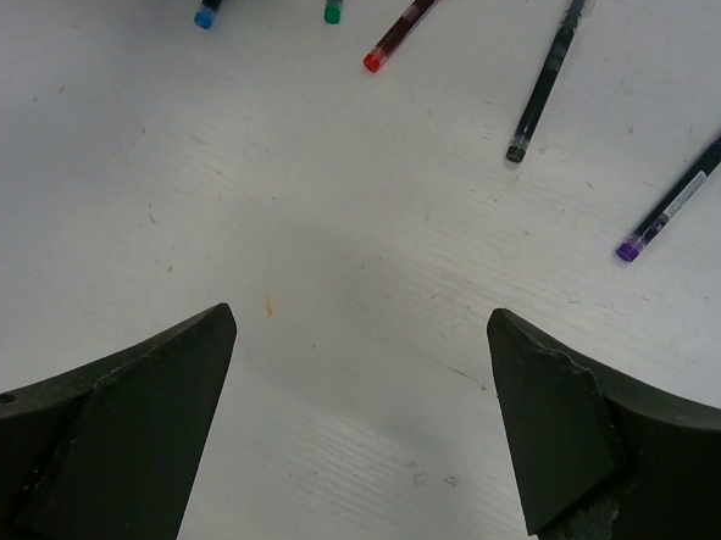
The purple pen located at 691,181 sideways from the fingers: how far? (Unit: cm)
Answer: right: 16.2
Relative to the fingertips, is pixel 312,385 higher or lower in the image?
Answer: lower
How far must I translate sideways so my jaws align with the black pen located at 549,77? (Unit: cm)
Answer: right: 9.7
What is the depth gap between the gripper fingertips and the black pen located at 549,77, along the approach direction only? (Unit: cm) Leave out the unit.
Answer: 16.2
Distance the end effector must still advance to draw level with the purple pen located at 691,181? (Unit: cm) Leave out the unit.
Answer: 10.3
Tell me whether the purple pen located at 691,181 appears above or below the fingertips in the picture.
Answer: above
